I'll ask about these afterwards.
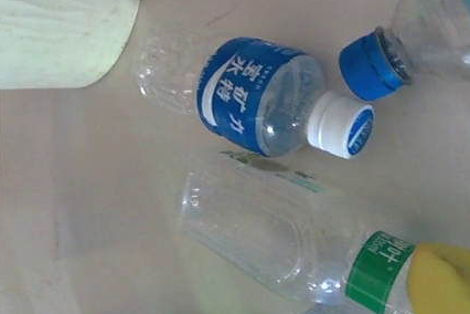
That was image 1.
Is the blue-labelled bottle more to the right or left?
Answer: right
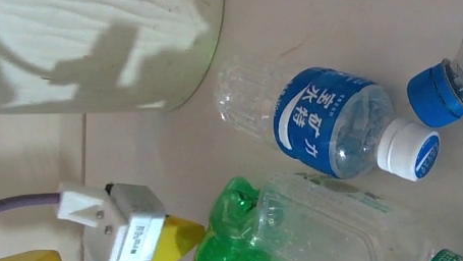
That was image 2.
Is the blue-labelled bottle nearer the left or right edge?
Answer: right
